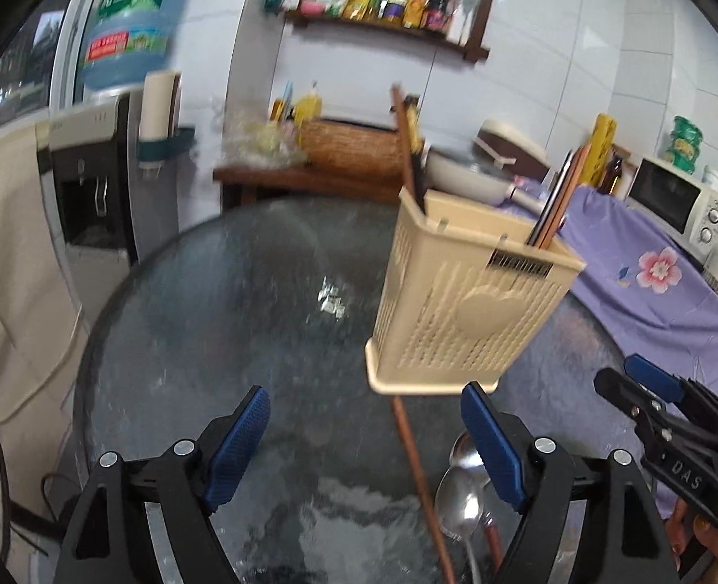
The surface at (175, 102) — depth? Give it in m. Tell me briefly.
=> Roughly 0.487 metres from the viewpoint.
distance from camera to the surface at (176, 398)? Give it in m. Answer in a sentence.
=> The camera is 0.202 metres from the surface at (176, 398).
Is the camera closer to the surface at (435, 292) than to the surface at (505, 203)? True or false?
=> True
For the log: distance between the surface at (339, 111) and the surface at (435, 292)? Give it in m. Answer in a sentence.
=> My estimate is 1.102 metres.
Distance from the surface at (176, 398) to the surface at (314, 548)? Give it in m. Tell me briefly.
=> Approximately 0.159 metres.
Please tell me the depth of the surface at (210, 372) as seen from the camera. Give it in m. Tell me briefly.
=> About 0.231 metres.
